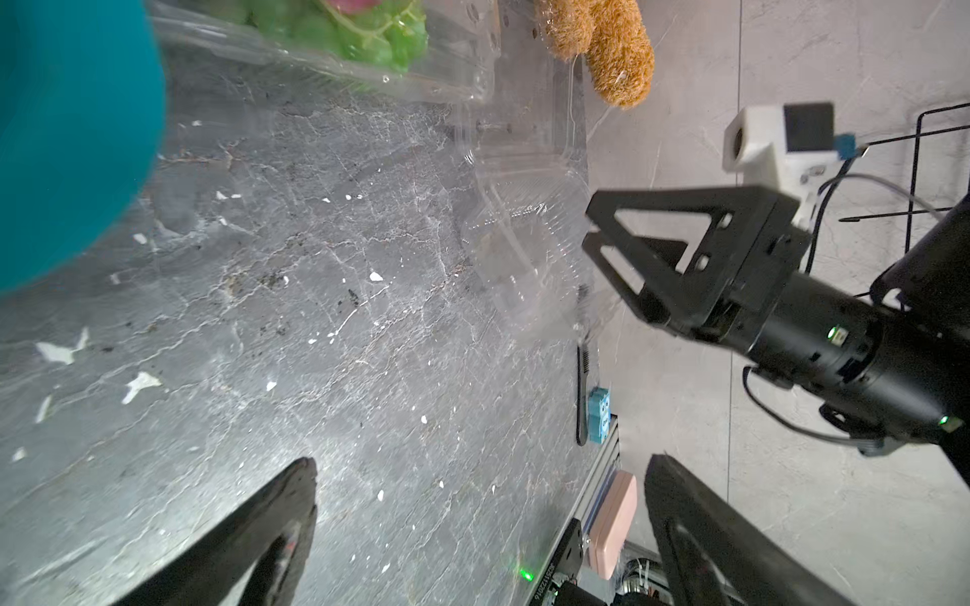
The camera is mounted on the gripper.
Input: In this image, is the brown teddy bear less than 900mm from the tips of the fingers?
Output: yes
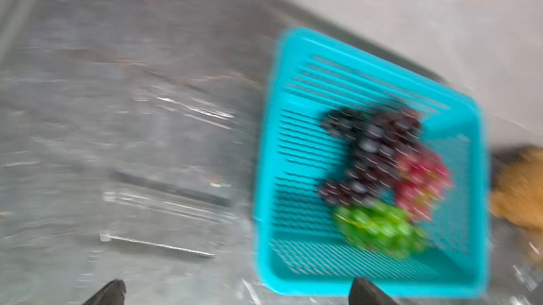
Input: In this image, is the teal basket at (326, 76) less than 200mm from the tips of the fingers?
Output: no
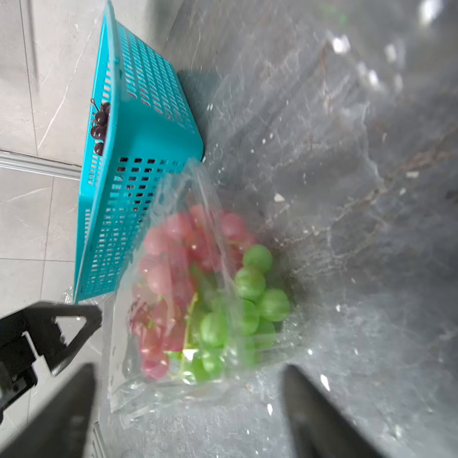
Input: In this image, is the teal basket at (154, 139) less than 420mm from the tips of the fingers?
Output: yes
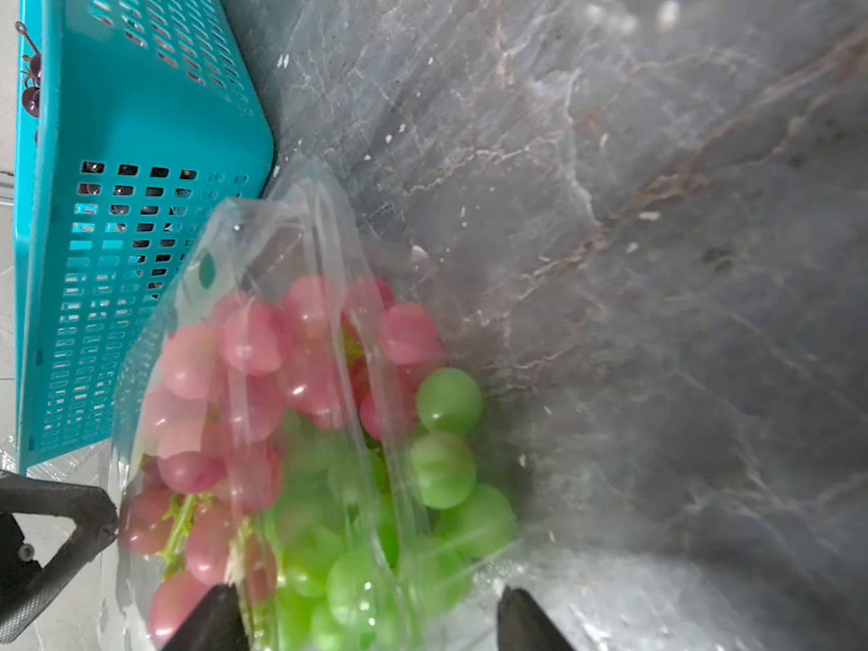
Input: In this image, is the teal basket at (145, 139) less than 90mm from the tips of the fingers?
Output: no
